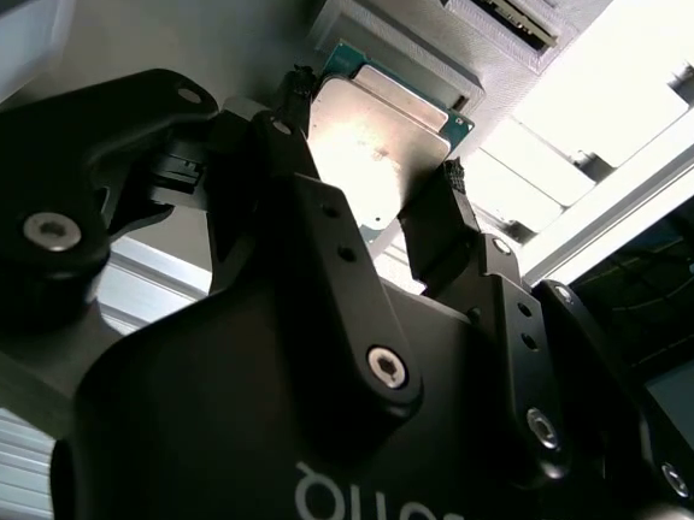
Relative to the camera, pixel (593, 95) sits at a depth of 17.6 cm.
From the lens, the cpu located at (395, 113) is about 14.7 cm away.
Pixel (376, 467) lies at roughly 6.6 cm from the camera.
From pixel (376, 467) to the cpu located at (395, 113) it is 11.0 cm.
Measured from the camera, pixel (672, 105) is 17.8 cm away.
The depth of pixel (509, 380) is 8.4 cm.
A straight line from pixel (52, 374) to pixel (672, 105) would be 21.0 cm long.
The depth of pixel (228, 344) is 6.9 cm.
